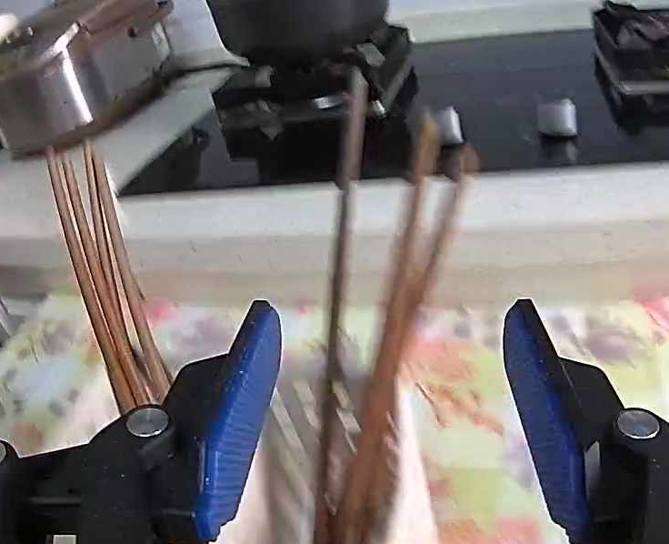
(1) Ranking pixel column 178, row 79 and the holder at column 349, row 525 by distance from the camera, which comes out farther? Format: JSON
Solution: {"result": "pixel column 178, row 79"}
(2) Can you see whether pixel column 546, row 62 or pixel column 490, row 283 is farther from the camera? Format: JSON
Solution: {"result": "pixel column 546, row 62"}
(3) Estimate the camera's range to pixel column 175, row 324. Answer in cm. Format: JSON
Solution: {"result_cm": 53.4}
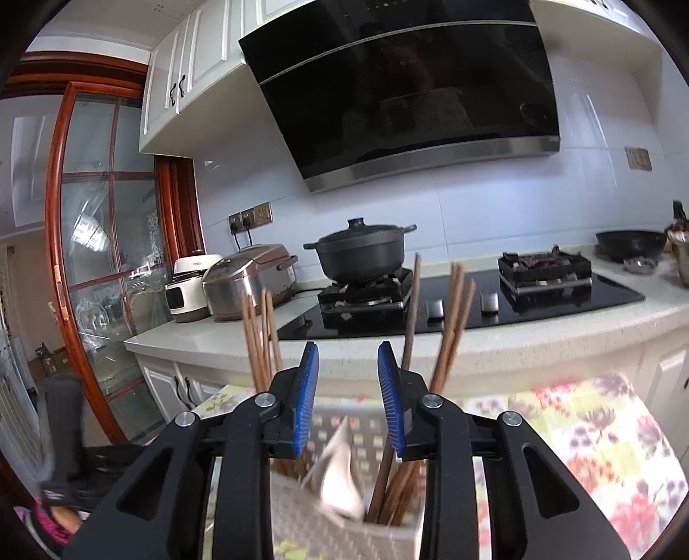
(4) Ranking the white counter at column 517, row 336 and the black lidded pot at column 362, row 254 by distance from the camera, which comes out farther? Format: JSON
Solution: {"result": "black lidded pot"}
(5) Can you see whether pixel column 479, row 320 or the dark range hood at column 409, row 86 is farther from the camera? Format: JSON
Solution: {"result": "dark range hood at column 409, row 86"}
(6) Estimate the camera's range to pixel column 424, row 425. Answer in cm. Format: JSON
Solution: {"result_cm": 7.4}
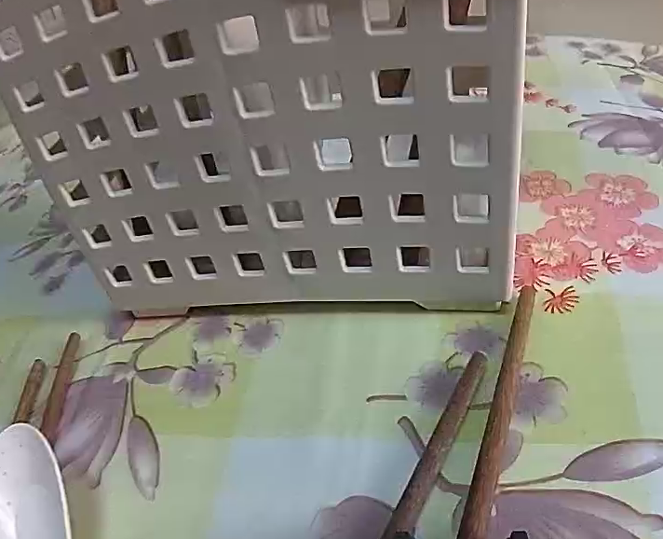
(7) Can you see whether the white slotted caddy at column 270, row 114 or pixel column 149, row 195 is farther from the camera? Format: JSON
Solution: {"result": "pixel column 149, row 195"}
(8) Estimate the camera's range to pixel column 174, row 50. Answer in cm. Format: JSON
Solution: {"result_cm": 13.6}
